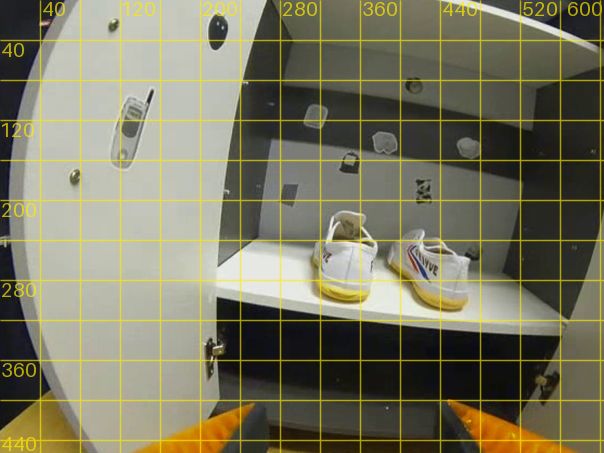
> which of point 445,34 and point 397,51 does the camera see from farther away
Point 397,51.
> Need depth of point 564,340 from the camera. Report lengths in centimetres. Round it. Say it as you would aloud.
Thirty-two centimetres.
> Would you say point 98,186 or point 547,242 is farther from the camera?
Point 547,242.
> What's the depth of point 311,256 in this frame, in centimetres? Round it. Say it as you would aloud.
Fifty-five centimetres.
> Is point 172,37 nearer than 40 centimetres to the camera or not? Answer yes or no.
Yes.
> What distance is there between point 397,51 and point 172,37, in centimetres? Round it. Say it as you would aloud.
Forty-seven centimetres.
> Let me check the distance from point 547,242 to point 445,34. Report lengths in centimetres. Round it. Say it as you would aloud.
Forty centimetres.
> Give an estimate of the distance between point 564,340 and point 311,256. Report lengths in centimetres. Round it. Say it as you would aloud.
Forty centimetres.
